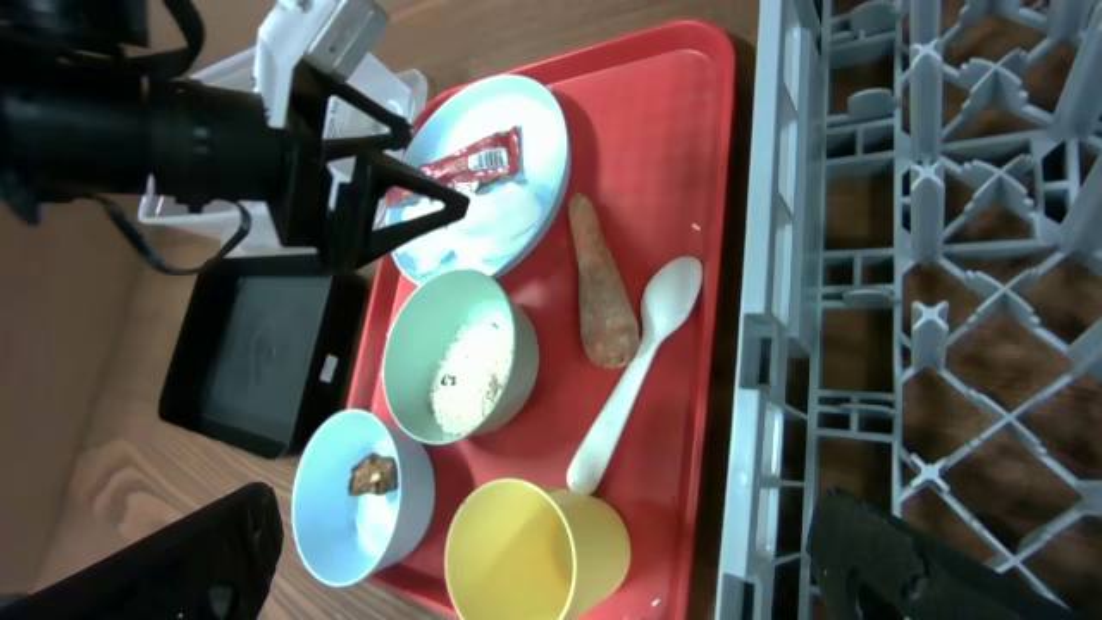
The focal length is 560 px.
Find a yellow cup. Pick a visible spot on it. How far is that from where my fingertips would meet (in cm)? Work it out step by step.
Where the fingertips would meet: at (544, 513), depth ≈ 9.5 cm
Yellow cup: at (524, 551), depth ≈ 31.2 cm
Ahead = object depth - fingertip depth = 31.2 - 9.5 = 21.7 cm
Right of the fingertips ≈ -1.2 cm
Down from the fingertips ≈ 10.1 cm
Total distance = sqrt(ahead^2 + right^2 + down^2) = sqrt(21.7^2 + (-1.2)^2 + 10.1^2) = 24.0 cm
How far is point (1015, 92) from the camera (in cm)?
25.2
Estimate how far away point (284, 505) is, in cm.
50.3
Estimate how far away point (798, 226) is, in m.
0.255
